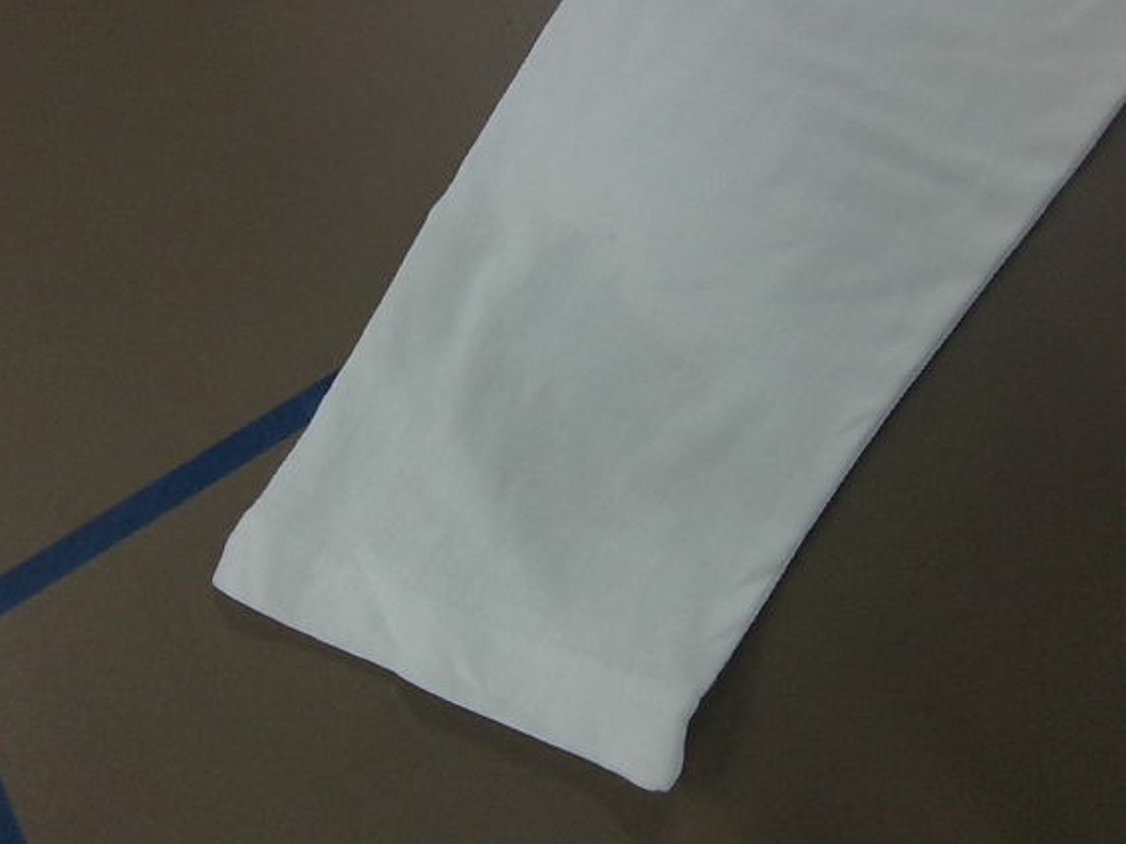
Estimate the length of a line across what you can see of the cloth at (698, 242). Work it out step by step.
Actual span ~ 15.1 cm
Edge pixels: (497, 109), (909, 383)
Span in pixels = sqrt((909 - 497)**2 + (383 - 109)**2) = 495 px
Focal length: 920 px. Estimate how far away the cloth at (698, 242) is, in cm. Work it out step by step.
Depth = focal length * actual span / span in pixels = 920 * 15.1 / 495 = 28.1 cm
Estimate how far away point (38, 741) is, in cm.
23.3
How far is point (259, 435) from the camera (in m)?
0.260
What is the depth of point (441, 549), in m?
0.246
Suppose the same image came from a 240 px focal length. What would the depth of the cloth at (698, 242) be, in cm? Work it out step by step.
Depth = focal length * actual span / span in pixels = 240 * 15.1 / 495 = 7.3 cm
